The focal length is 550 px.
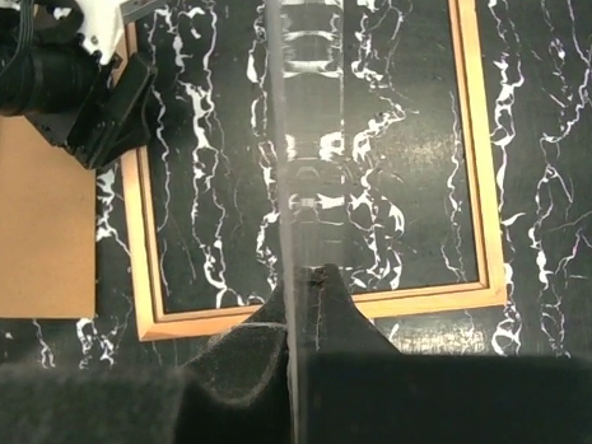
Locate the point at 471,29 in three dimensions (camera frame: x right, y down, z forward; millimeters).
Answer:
(164, -179, 498)

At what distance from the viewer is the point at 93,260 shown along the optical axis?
0.54 m

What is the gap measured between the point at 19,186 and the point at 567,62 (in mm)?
529

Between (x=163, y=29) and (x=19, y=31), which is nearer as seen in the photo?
(x=19, y=31)

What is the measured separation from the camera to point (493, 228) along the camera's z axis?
500mm

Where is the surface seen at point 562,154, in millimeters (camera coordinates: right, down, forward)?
(250, -63, 497)

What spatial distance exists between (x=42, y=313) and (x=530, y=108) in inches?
19.59

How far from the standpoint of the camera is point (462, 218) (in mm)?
506

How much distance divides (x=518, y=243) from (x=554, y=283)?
0.05m

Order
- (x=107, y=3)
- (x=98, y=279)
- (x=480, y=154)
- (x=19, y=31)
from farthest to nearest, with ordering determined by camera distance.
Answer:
1. (x=98, y=279)
2. (x=480, y=154)
3. (x=107, y=3)
4. (x=19, y=31)

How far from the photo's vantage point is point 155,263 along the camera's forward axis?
53.2 centimetres

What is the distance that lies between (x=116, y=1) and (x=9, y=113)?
105 millimetres

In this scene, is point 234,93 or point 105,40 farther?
point 234,93

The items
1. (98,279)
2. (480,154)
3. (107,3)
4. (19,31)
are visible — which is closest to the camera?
(19,31)

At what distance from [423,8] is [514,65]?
102 mm

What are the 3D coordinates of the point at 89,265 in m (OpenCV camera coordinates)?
(-0.192, 0.040, 0.536)

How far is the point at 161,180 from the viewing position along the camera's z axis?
0.53 m

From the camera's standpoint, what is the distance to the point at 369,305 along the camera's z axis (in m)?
0.51

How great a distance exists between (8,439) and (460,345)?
1.691 ft

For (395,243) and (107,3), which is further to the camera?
(395,243)

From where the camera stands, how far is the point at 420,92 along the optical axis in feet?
1.67

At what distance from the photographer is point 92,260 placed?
1.758ft

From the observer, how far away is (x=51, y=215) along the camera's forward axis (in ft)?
1.77
